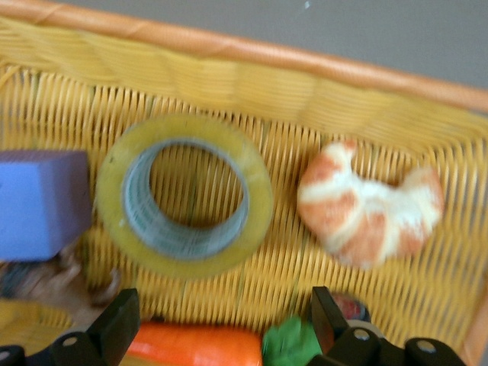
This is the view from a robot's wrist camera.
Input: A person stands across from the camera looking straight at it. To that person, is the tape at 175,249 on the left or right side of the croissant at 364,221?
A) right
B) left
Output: A
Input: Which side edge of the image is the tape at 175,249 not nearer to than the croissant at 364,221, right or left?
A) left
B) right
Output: B
